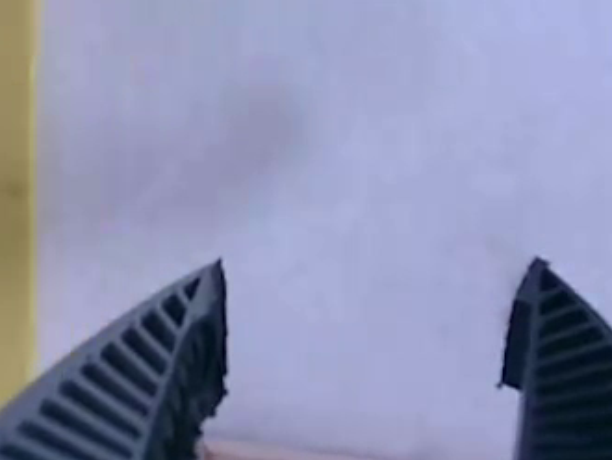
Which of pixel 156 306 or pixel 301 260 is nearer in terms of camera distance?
pixel 156 306

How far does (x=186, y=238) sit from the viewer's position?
15.0cm

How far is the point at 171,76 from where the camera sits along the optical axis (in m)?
0.147

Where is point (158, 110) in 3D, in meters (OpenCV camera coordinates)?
(-0.026, -0.021, 0.146)

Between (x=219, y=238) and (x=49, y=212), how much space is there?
0.100 ft

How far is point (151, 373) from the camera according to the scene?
0.102 m

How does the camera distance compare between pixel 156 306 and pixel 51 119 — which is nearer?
pixel 156 306

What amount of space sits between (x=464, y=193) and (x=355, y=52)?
0.036m

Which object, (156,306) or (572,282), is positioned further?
(572,282)

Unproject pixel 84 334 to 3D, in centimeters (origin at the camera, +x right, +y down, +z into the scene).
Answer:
(-3.8, 1.8, 14.5)

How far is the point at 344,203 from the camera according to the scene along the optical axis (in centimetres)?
16.0

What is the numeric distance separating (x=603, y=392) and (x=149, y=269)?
7.9 centimetres

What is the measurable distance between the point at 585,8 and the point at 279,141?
75 mm

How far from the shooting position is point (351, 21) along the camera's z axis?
0.158m

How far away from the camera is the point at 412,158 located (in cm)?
16.5

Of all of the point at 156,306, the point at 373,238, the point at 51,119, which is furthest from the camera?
the point at 373,238

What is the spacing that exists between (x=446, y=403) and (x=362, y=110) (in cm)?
6.1

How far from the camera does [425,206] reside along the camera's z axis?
0.547 ft

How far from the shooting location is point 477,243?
0.171 metres

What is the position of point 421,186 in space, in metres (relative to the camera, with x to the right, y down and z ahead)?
(0.023, -0.009, 0.166)

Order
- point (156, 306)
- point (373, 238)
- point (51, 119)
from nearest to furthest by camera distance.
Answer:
point (156, 306), point (51, 119), point (373, 238)

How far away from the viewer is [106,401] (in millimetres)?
96

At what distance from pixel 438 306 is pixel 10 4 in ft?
0.321
